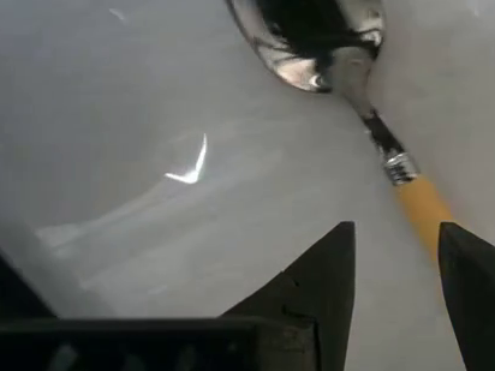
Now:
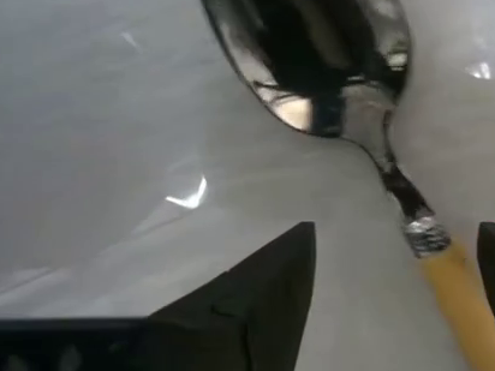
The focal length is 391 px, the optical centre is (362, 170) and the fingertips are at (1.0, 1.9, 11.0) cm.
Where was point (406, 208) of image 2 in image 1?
[382, 146]
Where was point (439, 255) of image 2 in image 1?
[411, 183]
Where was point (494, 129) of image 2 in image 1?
[454, 79]
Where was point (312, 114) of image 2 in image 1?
[307, 74]
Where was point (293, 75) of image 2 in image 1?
[289, 39]
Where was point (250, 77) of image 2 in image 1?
[256, 43]
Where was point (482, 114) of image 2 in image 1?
[444, 67]
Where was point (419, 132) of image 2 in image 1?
[393, 84]
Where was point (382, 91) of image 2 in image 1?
[364, 51]
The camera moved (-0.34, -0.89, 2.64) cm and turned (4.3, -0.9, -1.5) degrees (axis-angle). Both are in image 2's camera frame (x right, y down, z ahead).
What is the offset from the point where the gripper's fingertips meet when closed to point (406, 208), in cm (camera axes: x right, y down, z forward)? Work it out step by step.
Match in image 1: (382, 146)
Lens distortion: small
With the camera's turn undone = (382, 146) rotated by (-4.3, 0.9, 1.5) degrees = (388, 176)
Shift in y = 176 - 208 = -32 px
Pixels from centre = 176 - 170 = 6 px
Depth = (focal length · move down - pixels from centre · move ahead) / shift = (391 · (-0.89) - 6 · 2.64) / (-32) = (-347.99 - 15.84) / (-32) = -363.83 / (-32) = 11.4 cm
Right of the camera = (x - centre x) · depth / focal length = (406 - 362) · 11.4 / 391 = 1.3 cm
Down from the camera = (y - centre y) · depth / focal length = (208 - 170) · 11.4 / 391 = 1.1 cm
From the fingertips = (right, down, depth) - fingertips = (1.3, 1.1, 11.4) - (1.0, 1.9, 11.0) = (0.3, -0.8, 0.4) cm
Would the fingertips close on that exact spot? maybe
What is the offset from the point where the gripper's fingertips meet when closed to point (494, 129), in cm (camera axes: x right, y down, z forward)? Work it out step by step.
Match in image 1: (454, 79)
Lens distortion: small
With the camera's turn undone = (454, 79) rotated by (-4.3, 0.9, 1.5) degrees = (461, 112)
Shift in x = 461 - 494 = -33 px
Pixels from centre = 461 - 362 = 99 px
Depth = (focal length · move right - pixels from centre · move ahead) / shift = (391 · (-0.34) - 99 · 2.64) / (-33) = (-132.94 - 261.36) / (-33) = -394.3 / (-33) = 11.9 cm
Right of the camera = (x - centre x) · depth / focal length = (494 - 362) · 11.9 / 391 = 4.0 cm
Down from the camera = (y - centre y) · depth / focal length = (129 - 170) · 11.9 / 391 = -1.2 cm
From the fingertips = (right, down, depth) - fingertips = (4.0, -1.2, 11.9) - (1.0, 1.9, 11.0) = (3.0, -3.1, 0.9) cm
Would the fingertips close on that exact spot? no
